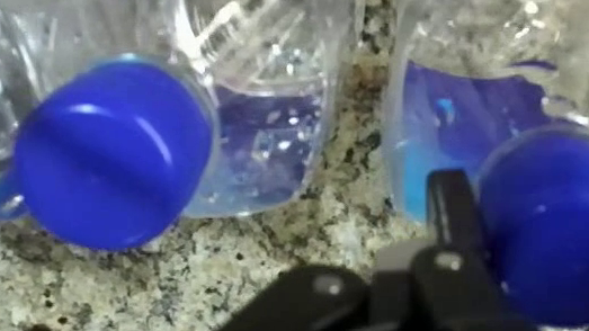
Q1. I want to know how far the point at (x=83, y=115) is from the point at (x=306, y=231). Give it in cm. Use a full sentence.
A1. Taking depth into account, the point at (x=83, y=115) and the point at (x=306, y=231) are 21.0 centimetres apart.

Q2. Tell me the distance between the camera and the point at (x=196, y=159). Give it in cm. Use a full sentence.
A2. In camera coordinates, the point at (x=196, y=159) has a depth of 15.2 centimetres.

Q3. How far into the scene is the point at (x=306, y=231), counting from the camera? Give it in cm. Use a full sentence.
A3. The estimated depth of the point at (x=306, y=231) from the camera is 34.5 centimetres.

Q4. From this vantage point, how far off is the point at (x=206, y=17)? Give it in cm. Use a full sentence.
A4. Relative to the camera, the point at (x=206, y=17) sits at a depth of 17.6 centimetres.

Q5. Does the point at (x=313, y=28) fall at a range of less than 30 centimetres from the camera? (yes/no)
A5. yes

Q6. Length of the straight line joining the point at (x=559, y=311) and the point at (x=206, y=17)? Give it in cm. Use a full sentence.
A6. A string stretched from the point at (x=559, y=311) to the point at (x=206, y=17) would measure 9.3 centimetres.

Q7. which one is more distant the point at (x=436, y=131) or the point at (x=83, y=115)
Use a full sentence.
A7. As for the point at (x=436, y=131) and the point at (x=83, y=115), the farther away is the point at (x=436, y=131).

